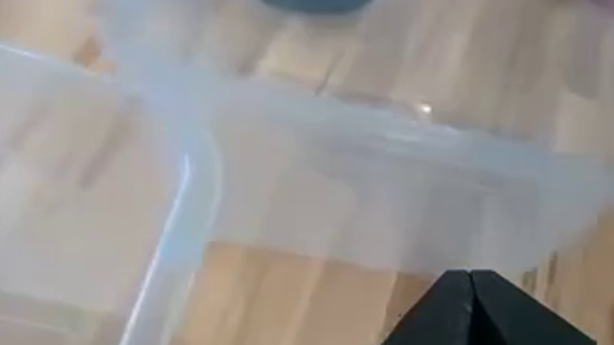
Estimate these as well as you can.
Could you tell me how far apart the point at 422,95 and the point at 498,108 really are? (Unit: cm) Just the number. 5.9
Estimate the distance that separates the point at 179,313 and the point at 193,327. (Unit: cm) Just the number. 0.9
camera to the point at 477,129 distance pls
(Unit: cm) Just the number. 43.7
In this image, is the point at 193,327 over 10 centimeters away from the camera? yes
